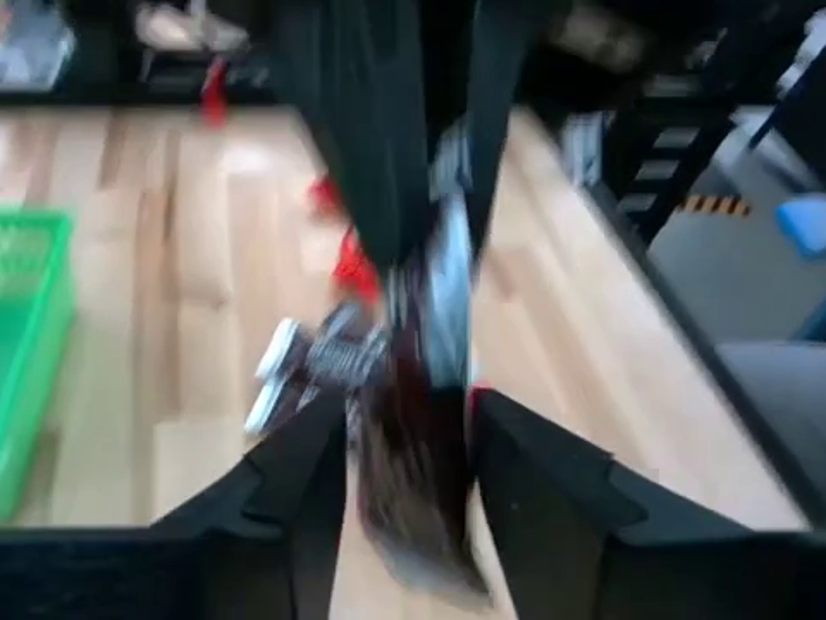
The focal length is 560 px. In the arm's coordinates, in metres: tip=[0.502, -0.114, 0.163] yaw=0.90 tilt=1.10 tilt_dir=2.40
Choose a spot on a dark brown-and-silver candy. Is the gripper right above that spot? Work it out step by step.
Dark brown-and-silver candy: at (412, 452)
Spot straight below the gripper: (412, 412)
Gap right in the picture ≈ 0.001 m
Gap up in the picture ≈ -0.006 m
Picture right, in the arm's axes = (cos(yaw), sin(yaw)) = (cos(0.90), sin(0.90)) = (0.622, 0.783)
Picture up, in the arm's axes = (-sin(yaw), cos(yaw)) = (-0.783, 0.622)
Move = gap right * picture right + gap up * picture up = 0.001 * (0.622, 0.783) + (-0.006) * (-0.783, 0.622) = (0.005, -0.003) m
New position = tip + move = (0.502, -0.114) + (0.005, -0.003) = (0.507, -0.117) m
Distance to move = sqrt(0.005^2 + (-0.003)^2) = 0.006 m
Lined up (within 0.02 m)? 0.006 < 0.02, so yes
